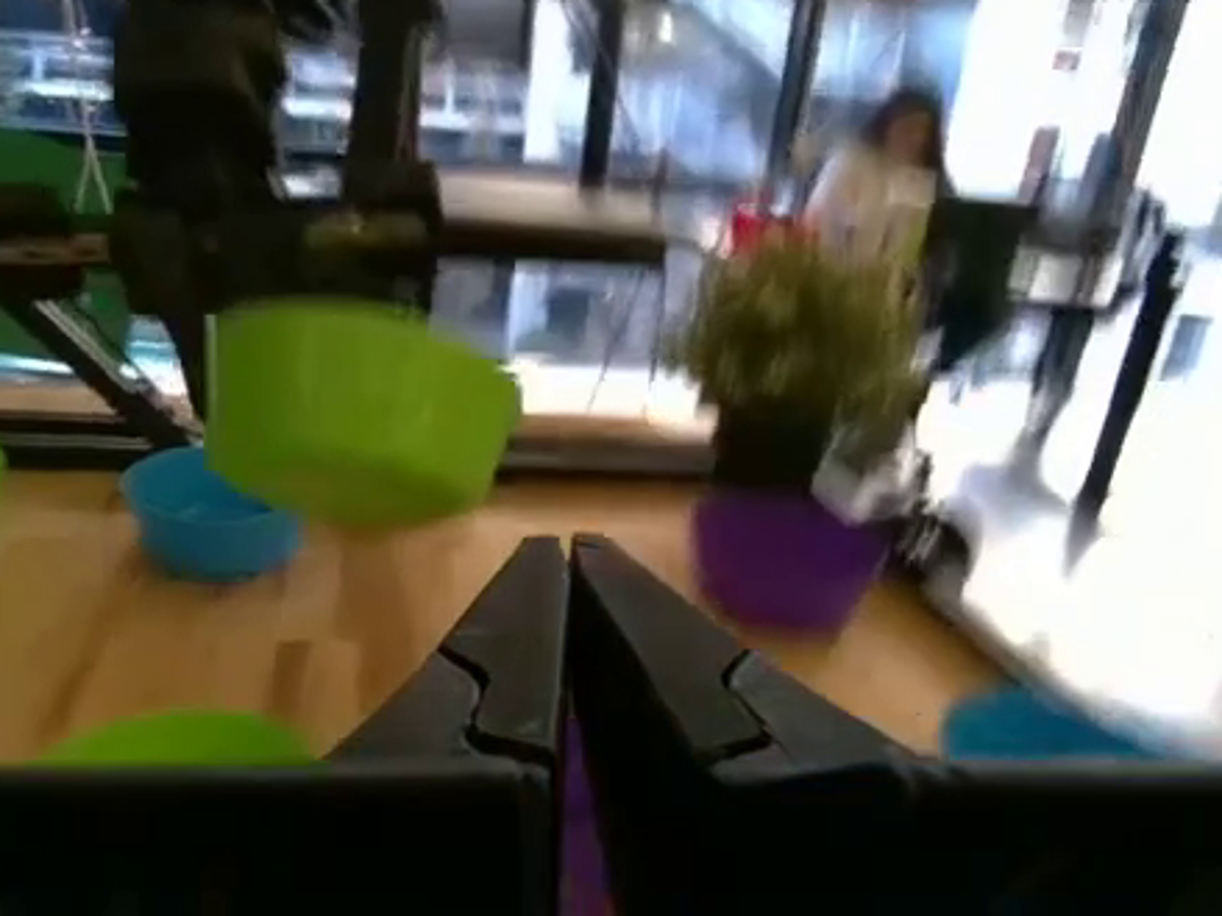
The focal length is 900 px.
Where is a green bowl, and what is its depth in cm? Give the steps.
Position in the image: (182, 736)
Edge pixels: (73, 737), (299, 737)
Size in the image = 299 − 73 = 226 px
True size ≈ 8.6 cm
Depth = focal length × true size ÷ size in the image = 900 × 8.6 ÷ 226 = 34.2 cm
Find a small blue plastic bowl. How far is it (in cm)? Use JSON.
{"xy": [221, 538], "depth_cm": 53.4}
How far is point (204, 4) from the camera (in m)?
0.35
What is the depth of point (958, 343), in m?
2.98
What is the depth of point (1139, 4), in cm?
348.8
